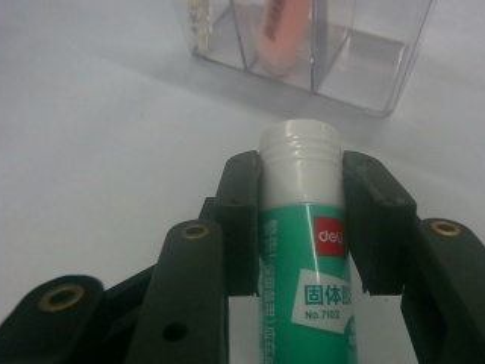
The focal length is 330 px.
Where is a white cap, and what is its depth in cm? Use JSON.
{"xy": [300, 152], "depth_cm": 9.8}
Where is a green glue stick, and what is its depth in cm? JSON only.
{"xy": [306, 329], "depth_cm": 8.0}
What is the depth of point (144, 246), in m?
0.146
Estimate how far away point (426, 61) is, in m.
0.187
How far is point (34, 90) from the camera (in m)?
0.200
